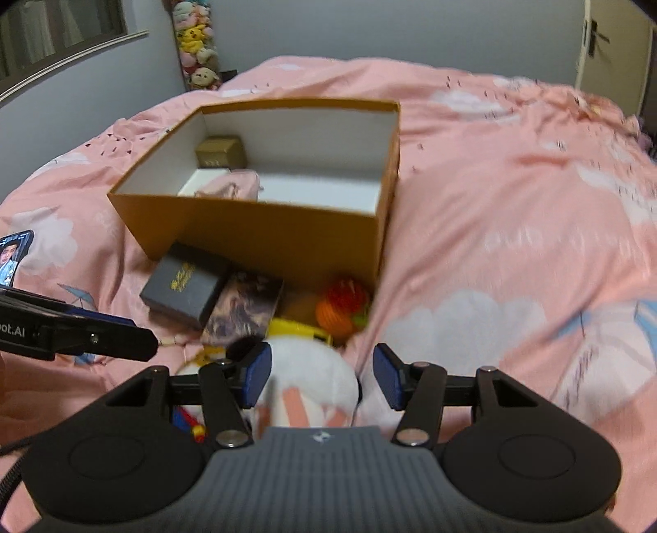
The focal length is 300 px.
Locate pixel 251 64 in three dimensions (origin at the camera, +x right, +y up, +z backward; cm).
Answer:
(-50.4, 150.1, -176.0)

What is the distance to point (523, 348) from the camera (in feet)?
0.439

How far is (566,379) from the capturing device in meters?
0.105

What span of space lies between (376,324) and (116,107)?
1.867m

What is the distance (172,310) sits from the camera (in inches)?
10.65

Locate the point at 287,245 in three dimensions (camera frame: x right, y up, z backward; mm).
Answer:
(-30, 26, -263)

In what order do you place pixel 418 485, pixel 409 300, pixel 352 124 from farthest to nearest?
pixel 352 124 > pixel 409 300 > pixel 418 485

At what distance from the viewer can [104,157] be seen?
500 mm

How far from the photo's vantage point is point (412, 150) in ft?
1.479

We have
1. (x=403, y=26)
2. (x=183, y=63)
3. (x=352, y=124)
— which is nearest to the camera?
(x=352, y=124)

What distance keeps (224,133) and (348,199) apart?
22.7cm

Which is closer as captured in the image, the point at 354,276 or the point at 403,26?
the point at 354,276

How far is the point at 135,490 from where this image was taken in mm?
36

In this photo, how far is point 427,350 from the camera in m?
0.194

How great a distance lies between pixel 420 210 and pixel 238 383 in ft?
0.848

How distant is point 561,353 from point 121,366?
359 mm

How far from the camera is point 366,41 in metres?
1.523

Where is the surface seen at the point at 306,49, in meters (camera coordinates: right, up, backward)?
(-0.105, 1.501, -1.632)

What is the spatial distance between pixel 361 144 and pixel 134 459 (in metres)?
0.418

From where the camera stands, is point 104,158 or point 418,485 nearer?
point 418,485

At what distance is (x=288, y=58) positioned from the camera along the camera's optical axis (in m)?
1.036

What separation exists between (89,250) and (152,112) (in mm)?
515

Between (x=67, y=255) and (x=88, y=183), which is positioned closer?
(x=67, y=255)
